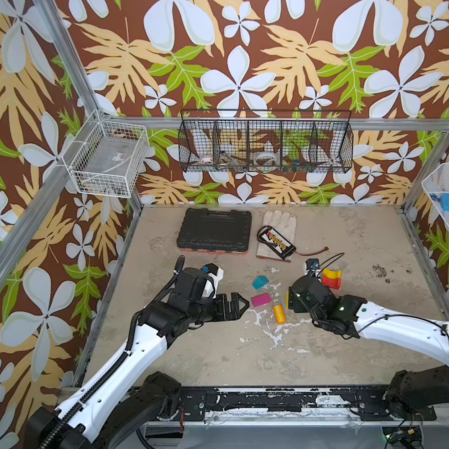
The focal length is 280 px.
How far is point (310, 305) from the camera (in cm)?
64.8
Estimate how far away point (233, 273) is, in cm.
102.7
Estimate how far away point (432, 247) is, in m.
1.10
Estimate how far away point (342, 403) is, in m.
0.77
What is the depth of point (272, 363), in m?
0.83
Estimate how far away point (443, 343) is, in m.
0.45
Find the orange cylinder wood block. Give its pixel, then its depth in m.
(281, 317), 0.902 m
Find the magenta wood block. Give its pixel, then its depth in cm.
(258, 300), 95.8 cm
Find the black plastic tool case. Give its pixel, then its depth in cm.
(200, 230), 109.4 cm
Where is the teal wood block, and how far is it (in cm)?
(258, 283), 97.7 cm
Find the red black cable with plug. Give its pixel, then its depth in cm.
(326, 248), 108.3 cm
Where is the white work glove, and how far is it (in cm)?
(284, 223), 115.1 cm
